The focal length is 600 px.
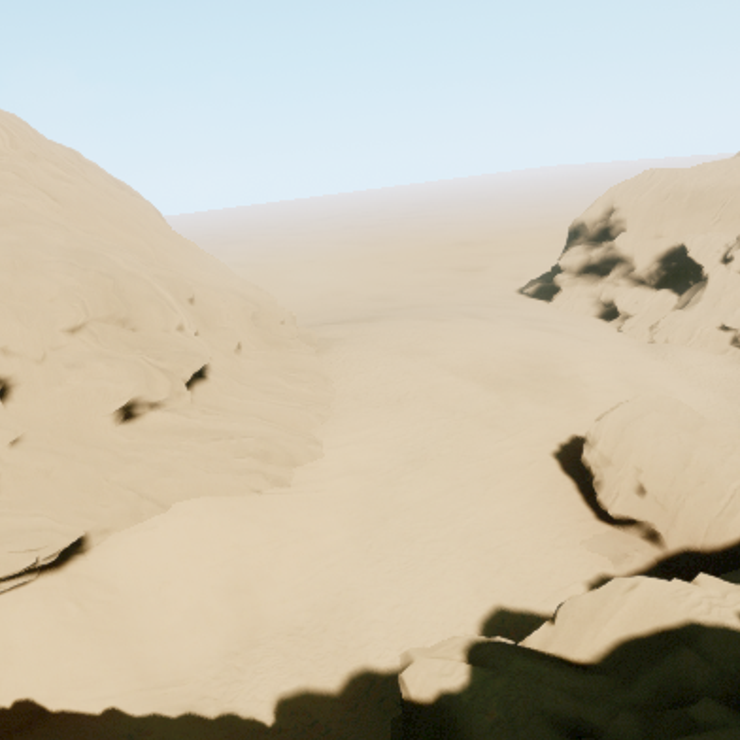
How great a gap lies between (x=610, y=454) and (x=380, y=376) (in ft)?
51.7

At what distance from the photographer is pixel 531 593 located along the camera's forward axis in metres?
25.9

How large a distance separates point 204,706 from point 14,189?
80.9 feet

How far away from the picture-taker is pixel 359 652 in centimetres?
2214

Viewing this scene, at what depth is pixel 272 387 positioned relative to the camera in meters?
35.0

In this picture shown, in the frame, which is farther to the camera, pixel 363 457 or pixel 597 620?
pixel 363 457

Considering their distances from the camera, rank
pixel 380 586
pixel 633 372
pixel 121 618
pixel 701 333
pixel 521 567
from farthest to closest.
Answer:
1. pixel 701 333
2. pixel 633 372
3. pixel 521 567
4. pixel 380 586
5. pixel 121 618

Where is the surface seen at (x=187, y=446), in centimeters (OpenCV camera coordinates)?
(-825, 350, 2626)

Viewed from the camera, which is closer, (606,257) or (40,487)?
(40,487)

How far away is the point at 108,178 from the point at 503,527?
29.2 metres

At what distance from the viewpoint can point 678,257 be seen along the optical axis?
7391 cm

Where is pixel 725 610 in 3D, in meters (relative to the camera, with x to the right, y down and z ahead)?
(5.28, 3.67, 9.39)

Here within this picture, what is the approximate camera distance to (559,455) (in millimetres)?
35719

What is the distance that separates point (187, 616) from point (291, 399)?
51.9 feet

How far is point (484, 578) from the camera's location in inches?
1031

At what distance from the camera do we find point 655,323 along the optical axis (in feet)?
221

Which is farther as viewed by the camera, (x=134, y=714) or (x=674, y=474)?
(x=674, y=474)

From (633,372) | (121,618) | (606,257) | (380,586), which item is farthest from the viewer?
(606,257)

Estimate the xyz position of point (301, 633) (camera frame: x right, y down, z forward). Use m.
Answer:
(-2.71, 10.46, 22.52)

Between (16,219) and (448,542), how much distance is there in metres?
24.4

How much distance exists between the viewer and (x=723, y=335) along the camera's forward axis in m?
62.3

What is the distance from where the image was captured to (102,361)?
23932 mm

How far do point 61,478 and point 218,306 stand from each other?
1679cm
